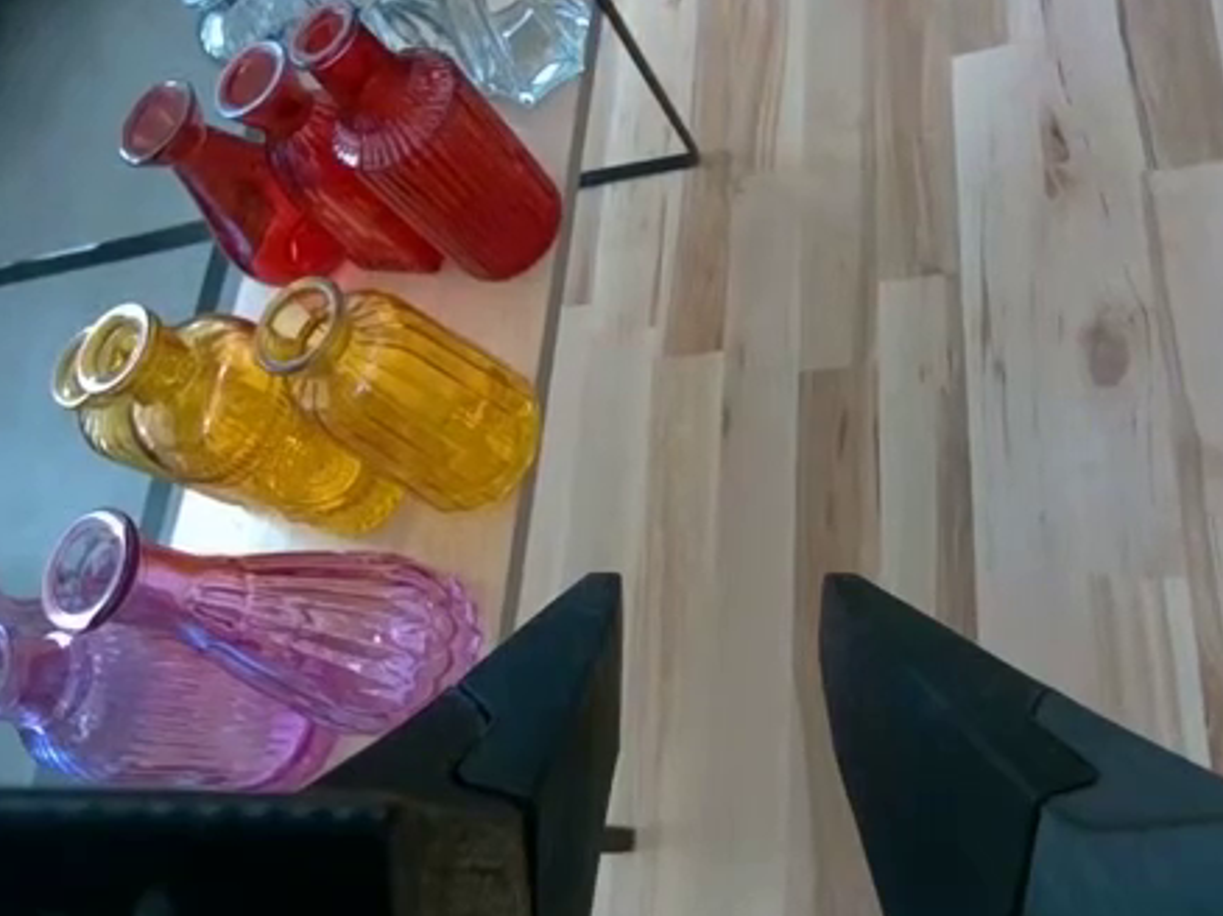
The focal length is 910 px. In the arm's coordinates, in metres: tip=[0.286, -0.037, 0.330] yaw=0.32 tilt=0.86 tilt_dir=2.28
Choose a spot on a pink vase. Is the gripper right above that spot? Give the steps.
Pink vase: at (132, 716)
Where the gripper would land: (994, 798)
Error right in the image ≈ -0.242 m
Error up in the image ≈ 0.017 m
Image right, in the arm's axes = (cos(yaw), sin(yaw)) = (cos(0.32), sin(0.32)) = (0.949, 0.315)
Image up, in the arm's axes = (-sin(yaw), cos(yaw)) = (-0.315, 0.949)
Move = error right × image right + error up × image up = -0.242 × (0.949, 0.315) + 0.017 × (-0.315, 0.949) = (-0.235, -0.060) m
New position = tip + move = (0.286, -0.037) + (-0.235, -0.060) = (0.051, -0.097) m
Length of the move = √((-0.235)² + (-0.060)²) = 0.243 m
Lined up (within 0.02 m)? 0.243 ≥ 0.02, so no
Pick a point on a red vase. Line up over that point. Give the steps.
Red vase: at (431, 146)
Where the gripper would land: (994, 798)
Error right in the image ≈ -0.148 m
Error up in the image ≈ 0.222 m
Image right, in the arm's axes = (cos(yaw), sin(yaw)) = (cos(0.32), sin(0.32)) = (0.949, 0.315)
Image up, in the arm's axes = (-sin(yaw), cos(yaw)) = (-0.315, 0.949)
Move = error right × image right + error up × image up = -0.148 × (0.949, 0.315) + 0.222 × (-0.315, 0.949) = (-0.210, 0.164) m
New position = tip + move = (0.286, -0.037) + (-0.210, 0.164) = (0.076, 0.127) m
Length of the move = √((-0.210)² + 0.164²) = 0.266 m
Lined up before moving (within 0.02 m)? 0.266 ≥ 0.02, so no
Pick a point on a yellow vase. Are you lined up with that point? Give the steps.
Yellow vase: at (411, 395)
Where the gripper would land: (994, 798)
Error right in the image ≈ -0.152 m
Error up in the image ≈ 0.121 m
Image right, in the arm's axes = (cos(yaw), sin(yaw)) = (cos(0.32), sin(0.32)) = (0.949, 0.315)
Image up, in the arm's axes = (-sin(yaw), cos(yaw)) = (-0.315, 0.949)
Move = error right × image right + error up × image up = -0.152 × (0.949, 0.315) + 0.121 × (-0.315, 0.949) = (-0.182, 0.067) m
New position = tip + move = (0.286, -0.037) + (-0.182, 0.067) = (0.104, 0.030) m
Length of the move = √((-0.182)² + 0.067²) = 0.194 m
Lined up (within 0.02 m)? 0.194 ≥ 0.02, so no
